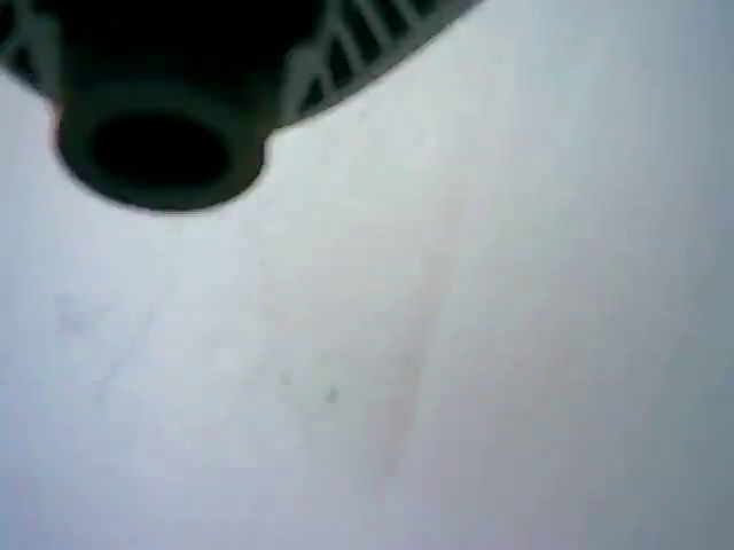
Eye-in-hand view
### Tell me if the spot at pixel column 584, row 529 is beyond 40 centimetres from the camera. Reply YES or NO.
NO

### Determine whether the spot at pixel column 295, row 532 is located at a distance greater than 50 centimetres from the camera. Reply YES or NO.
NO

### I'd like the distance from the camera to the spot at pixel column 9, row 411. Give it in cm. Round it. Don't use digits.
Twenty-two centimetres

